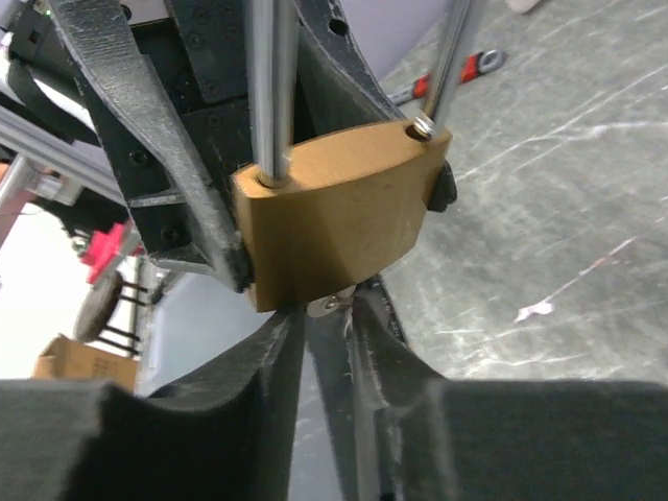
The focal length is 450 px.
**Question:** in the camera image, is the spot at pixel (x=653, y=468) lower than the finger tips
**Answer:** Yes.

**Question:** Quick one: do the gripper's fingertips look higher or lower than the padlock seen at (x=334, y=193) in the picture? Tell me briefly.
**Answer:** The gripper's fingertips are lower in the picture.

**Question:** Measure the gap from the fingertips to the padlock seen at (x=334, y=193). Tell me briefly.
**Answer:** Right now, the padlock seen at (x=334, y=193) is 5.6 cm from the gripper tips.

